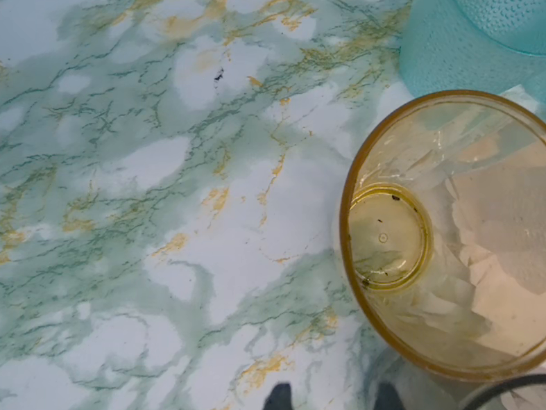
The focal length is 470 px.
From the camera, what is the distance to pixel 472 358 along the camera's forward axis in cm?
14.7

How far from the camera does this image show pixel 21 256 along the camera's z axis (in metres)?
0.282

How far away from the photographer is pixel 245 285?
27.8 cm

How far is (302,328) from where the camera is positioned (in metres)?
0.276

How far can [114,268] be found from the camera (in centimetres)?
28.0

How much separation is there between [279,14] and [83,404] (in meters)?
0.235

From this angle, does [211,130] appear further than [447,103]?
Yes

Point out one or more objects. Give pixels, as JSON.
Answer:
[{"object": "tall amber glass", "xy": [469, 233]}]

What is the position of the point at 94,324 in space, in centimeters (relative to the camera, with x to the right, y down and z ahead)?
(-9.4, 5.8, 27.8)

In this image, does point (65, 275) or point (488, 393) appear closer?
point (488, 393)

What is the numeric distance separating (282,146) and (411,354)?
168 millimetres

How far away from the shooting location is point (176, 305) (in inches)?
10.95

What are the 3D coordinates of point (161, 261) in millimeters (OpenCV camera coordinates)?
(-60, 28, 280)

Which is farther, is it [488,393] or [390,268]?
[390,268]

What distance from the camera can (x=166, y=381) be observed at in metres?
0.275

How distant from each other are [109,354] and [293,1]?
0.222 metres

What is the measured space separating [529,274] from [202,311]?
175mm

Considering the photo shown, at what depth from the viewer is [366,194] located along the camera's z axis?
0.274m
